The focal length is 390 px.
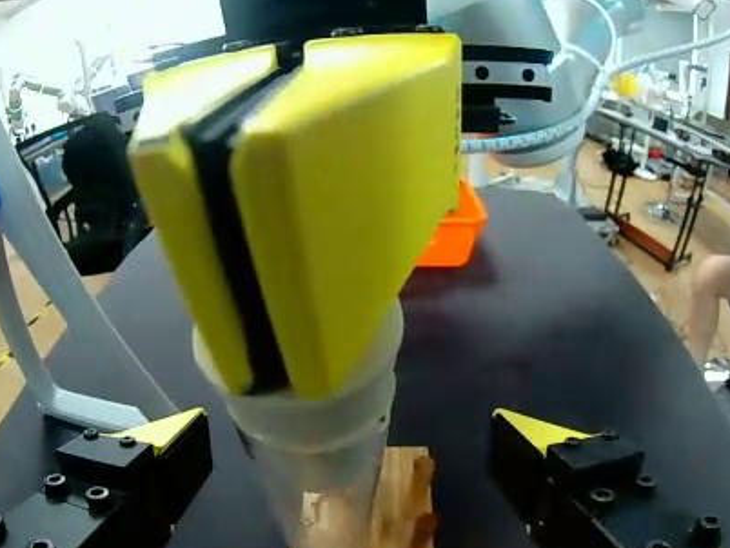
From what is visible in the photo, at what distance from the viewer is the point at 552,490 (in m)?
0.068

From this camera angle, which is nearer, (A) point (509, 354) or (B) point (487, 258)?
(A) point (509, 354)

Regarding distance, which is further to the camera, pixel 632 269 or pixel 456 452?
pixel 632 269

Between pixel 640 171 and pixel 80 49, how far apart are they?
17.269 ft

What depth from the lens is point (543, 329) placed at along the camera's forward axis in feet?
1.148

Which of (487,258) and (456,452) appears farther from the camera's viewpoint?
(487,258)

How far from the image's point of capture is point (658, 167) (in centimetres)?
329.5

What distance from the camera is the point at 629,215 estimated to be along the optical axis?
234.1cm

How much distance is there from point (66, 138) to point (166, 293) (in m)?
0.974

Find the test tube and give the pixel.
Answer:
(325,476)

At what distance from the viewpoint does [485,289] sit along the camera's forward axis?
40.8cm

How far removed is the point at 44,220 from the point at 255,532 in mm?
224

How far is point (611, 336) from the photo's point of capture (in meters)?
0.334

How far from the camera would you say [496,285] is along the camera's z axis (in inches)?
16.23

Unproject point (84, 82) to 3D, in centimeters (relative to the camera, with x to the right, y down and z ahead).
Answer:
(-210.2, -146.4, 207.3)

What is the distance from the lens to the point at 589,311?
369 millimetres

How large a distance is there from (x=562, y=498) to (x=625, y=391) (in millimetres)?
292

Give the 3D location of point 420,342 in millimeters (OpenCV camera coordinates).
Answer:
(50, 61, 343)
